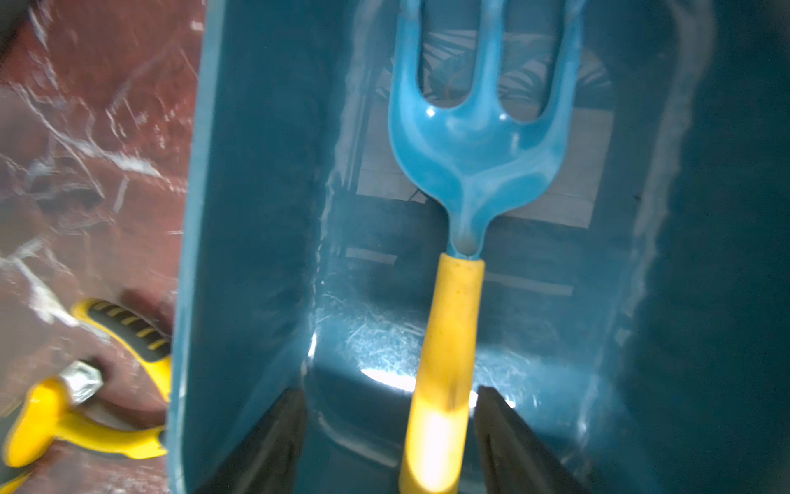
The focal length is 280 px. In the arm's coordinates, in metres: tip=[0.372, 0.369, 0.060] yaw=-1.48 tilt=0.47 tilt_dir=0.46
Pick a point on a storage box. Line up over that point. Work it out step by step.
Storage box: pixel (256, 213)
Spot straight below the gripper: (404, 352)
Offset right in the picture ≈ -0.046 m
Offset up in the picture ≈ 0.059 m
Picture right, in the arm's axes = (cos(yaw), sin(yaw)) = (cos(-1.48), sin(-1.48)) = (0.091, -0.996)
Picture up, in the arm's axes = (-sin(yaw), cos(yaw)) = (0.996, 0.091)
Move = offset right * picture right + offset up * picture up = -0.046 * (0.091, -0.996) + 0.059 * (0.996, 0.091) = (0.055, 0.051) m
Goal = tip + move = (0.372, 0.369) + (0.055, 0.051) = (0.427, 0.420) m
Length of the move = sqrt(0.055^2 + 0.051^2) = 0.075 m
Lined up before moving (within 0.02 m)? 0.075 >= 0.02, so no
